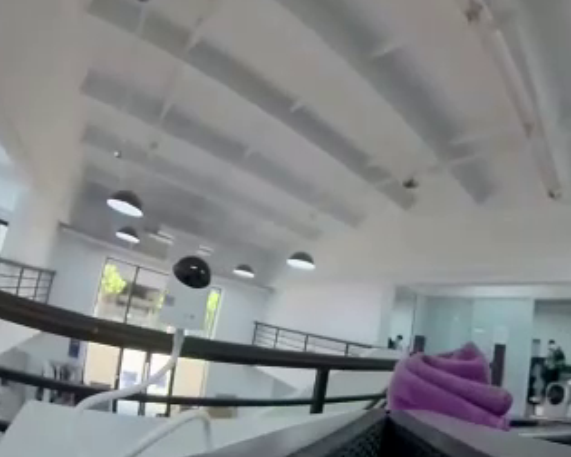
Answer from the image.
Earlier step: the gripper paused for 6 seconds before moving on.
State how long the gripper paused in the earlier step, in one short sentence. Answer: The gripper paused for 6 seconds.
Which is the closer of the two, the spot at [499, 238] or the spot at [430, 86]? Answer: spot at [430, 86]
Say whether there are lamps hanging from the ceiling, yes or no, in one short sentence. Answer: Yes, several lamps hang from the ceiling.
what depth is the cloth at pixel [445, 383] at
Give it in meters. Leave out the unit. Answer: 0.12
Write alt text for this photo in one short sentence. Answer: A tilted view of a bright indoor space with a high white ceiling, dark railings and a bundled purple cloth.
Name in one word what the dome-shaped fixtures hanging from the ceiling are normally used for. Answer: Lighting
